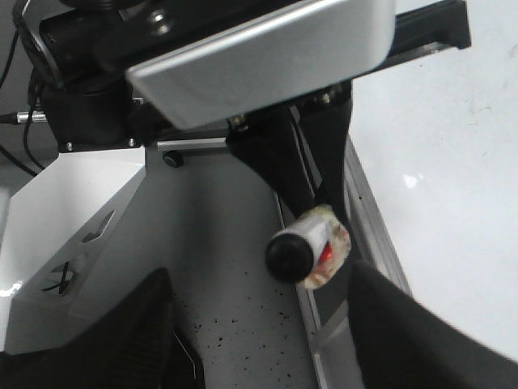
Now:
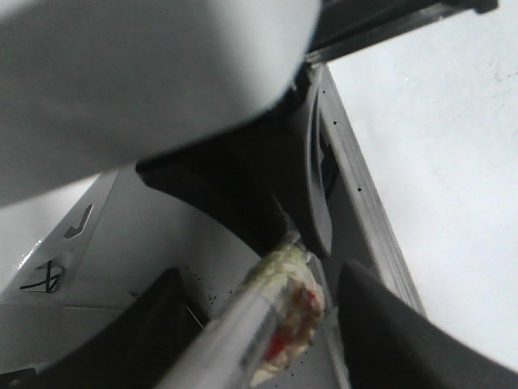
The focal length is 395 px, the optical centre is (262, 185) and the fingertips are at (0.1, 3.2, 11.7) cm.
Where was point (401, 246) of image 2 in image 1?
[394, 244]
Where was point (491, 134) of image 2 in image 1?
[466, 153]
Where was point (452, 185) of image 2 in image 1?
[435, 193]
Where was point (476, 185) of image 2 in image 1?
[454, 193]
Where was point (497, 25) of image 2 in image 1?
[471, 71]
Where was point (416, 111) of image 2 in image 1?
[408, 135]
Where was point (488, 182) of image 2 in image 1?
[464, 191]
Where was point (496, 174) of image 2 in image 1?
[470, 184]
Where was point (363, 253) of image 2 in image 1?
[364, 249]
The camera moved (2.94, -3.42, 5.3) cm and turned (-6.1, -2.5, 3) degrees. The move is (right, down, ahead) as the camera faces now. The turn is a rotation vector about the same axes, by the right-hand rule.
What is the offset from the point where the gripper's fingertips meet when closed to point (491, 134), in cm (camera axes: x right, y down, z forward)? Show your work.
Same point in image 1: (466, 153)
Lens distortion: small
With the camera's turn undone = (466, 153) rotated by (6.1, 2.5, -3) degrees = (489, 97)
Shift in y = 97 - 134 = -37 px
Pixels from centre = 97 - 185 = -88 px
Depth = (focal length * move down - pixels from centre * move ahead) / shift = (395 * (-3.42) - (-88) * 5.3) / (-37) = (-1350.9 - (-466.4)) / (-37) = -884.5 / (-37) = 23.9 cm
Right of the camera ≈ 13.7 cm
Down from the camera ≈ -3.1 cm
From the fingertips = (right, down, depth) - fingertips = (13.7, -3.1, 23.9) - (0.1, 3.2, 11.7) = (13.6, -6.3, 12.2) cm
Is that point where the fingertips would close? no
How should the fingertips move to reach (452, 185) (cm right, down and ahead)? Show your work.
Same point in image 1: (435, 193)
Lens distortion: small
With the camera's turn undone = (435, 193) rotated by (6.1, 2.5, -3) degrees = (456, 141)
Shift in y = 141 - 185 = -44 px
Pixels from centre = 141 - 185 = -44 px
Depth = (focal length * move down - pixels from centre * move ahead) / shift = (395 * (-3.42) - (-44) * 5.3) / (-44) = (-1350.9 - (-233.2)) / (-44) = -1117.7 / (-44) = 25.4 cm
Right of the camera ≈ 12.1 cm
Down from the camera ≈ 0.0 cm
From the fingertips = (right, down, depth) - fingertips = (12.1, 0.0, 25.4) - (0.1, 3.2, 11.7) = (12.0, -3.2, 13.7) cm
Is that point where the fingertips would close? no
